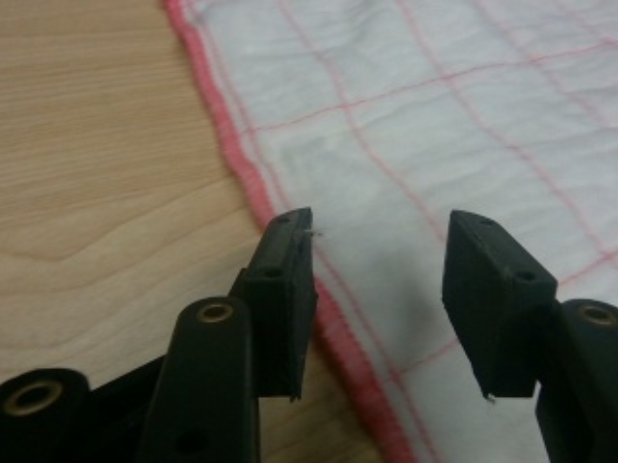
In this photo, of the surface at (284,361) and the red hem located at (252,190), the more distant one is the red hem located at (252,190).
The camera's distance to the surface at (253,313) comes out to 7.4 centimeters.
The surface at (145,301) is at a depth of 11.7 centimeters.
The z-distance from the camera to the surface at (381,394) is 10.6 centimeters.
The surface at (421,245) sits 12.9 centimeters from the camera.
